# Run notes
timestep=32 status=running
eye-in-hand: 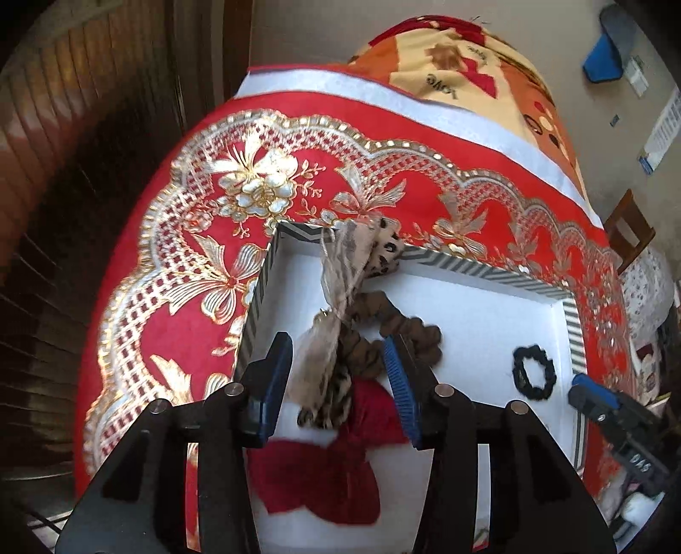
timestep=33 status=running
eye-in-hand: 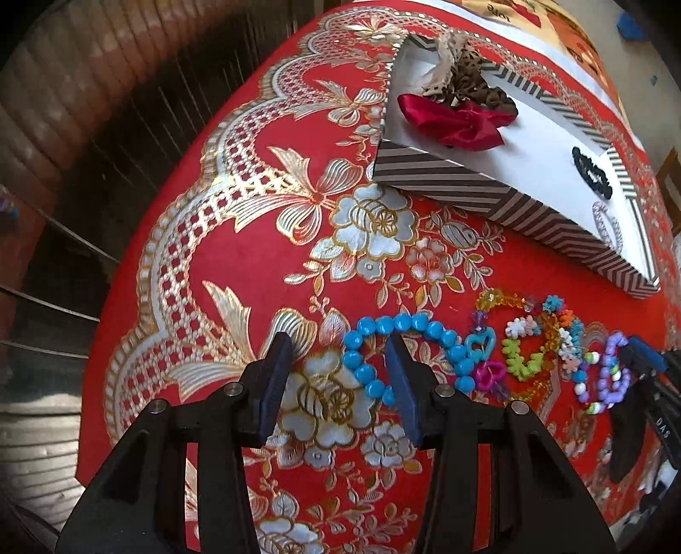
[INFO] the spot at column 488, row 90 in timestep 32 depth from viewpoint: 279 mm
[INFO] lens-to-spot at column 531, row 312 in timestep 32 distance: 230 mm
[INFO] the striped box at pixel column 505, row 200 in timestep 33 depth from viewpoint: 124 mm
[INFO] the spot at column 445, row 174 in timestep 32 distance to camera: 253 mm
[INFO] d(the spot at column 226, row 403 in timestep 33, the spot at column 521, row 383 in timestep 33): 156 mm
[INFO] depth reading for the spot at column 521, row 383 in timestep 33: 120 mm
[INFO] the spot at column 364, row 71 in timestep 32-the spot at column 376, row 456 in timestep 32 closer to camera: The spot at column 376, row 456 in timestep 32
